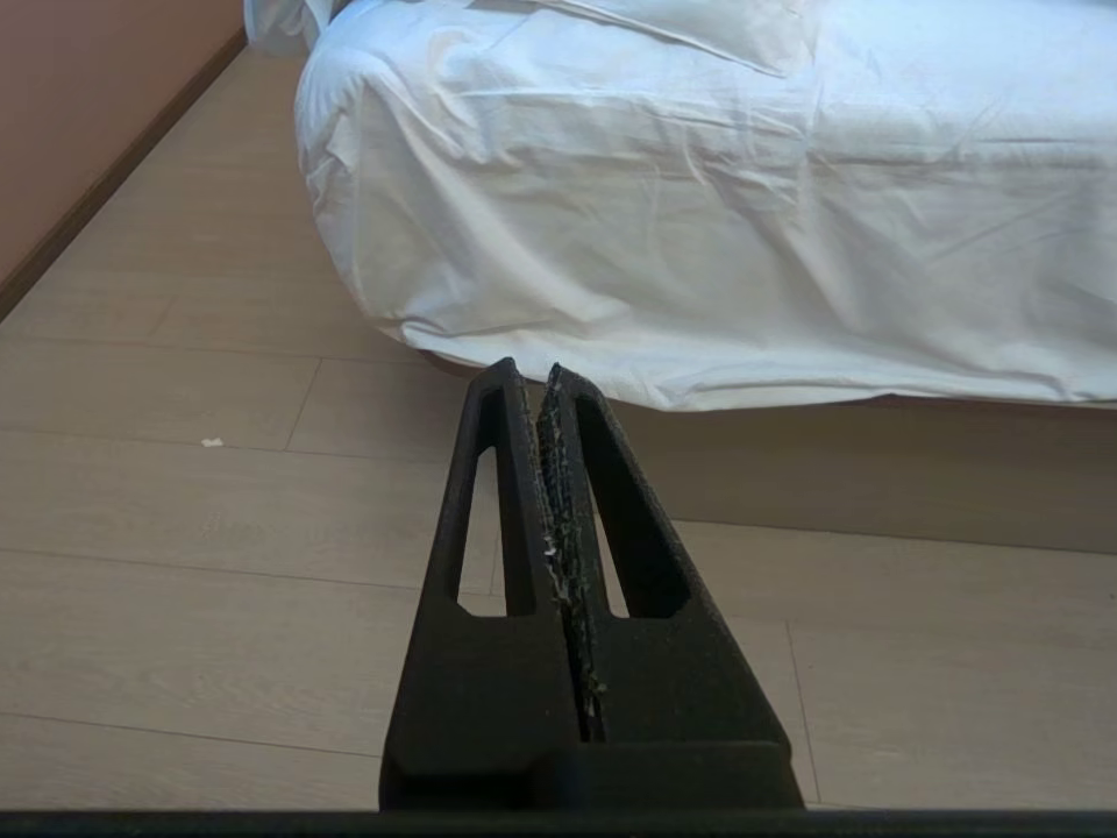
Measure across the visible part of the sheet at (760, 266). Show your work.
Real size ≈ 26.5 cm
Endpoints: (760, 73), (760, 405)
Size in the image = 405 - 73 = 332 px
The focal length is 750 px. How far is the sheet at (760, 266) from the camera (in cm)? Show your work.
Depth = focal length * real size / size in the image = 750 * 26.5 / 332 = 59.9 cm
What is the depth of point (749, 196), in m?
0.570
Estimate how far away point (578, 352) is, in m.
0.672
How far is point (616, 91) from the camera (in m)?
0.555
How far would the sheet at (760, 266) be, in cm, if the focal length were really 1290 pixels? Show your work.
Depth = focal length * real size / size in the image = 1290 * 26.5 / 332 = 103.0 cm
